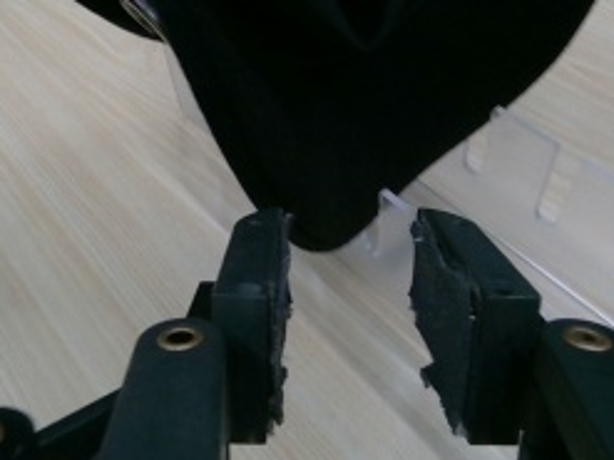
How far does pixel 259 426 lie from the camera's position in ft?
0.269

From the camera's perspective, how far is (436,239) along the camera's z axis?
0.090 meters

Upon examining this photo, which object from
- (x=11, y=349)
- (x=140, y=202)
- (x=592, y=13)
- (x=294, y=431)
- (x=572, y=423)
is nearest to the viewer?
(x=572, y=423)

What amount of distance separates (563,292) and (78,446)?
0.715 ft

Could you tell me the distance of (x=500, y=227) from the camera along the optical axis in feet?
0.821

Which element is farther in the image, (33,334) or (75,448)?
(33,334)

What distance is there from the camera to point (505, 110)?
21.4cm

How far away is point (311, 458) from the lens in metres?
0.201

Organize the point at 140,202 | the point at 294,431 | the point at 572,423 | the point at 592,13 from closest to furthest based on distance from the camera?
the point at 572,423
the point at 294,431
the point at 140,202
the point at 592,13

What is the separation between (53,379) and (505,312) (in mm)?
203

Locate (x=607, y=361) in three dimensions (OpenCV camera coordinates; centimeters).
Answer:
(3.6, 1.6, 6.6)

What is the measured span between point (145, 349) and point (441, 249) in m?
0.048

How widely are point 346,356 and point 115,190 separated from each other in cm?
14.7

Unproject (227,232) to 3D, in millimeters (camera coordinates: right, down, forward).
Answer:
(-39, 1, 262)

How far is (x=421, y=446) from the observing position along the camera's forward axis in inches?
7.99

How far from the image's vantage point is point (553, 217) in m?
0.225

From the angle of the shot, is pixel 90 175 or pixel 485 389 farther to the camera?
pixel 90 175

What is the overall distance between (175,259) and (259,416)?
181 millimetres

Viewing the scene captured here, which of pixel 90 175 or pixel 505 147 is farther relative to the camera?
pixel 90 175

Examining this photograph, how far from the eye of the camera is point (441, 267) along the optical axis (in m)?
0.084

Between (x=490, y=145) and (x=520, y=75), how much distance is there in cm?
3.7

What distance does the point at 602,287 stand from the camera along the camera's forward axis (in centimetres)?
22.4

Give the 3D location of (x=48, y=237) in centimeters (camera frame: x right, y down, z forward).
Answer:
(-12.6, 0.4, 26.1)
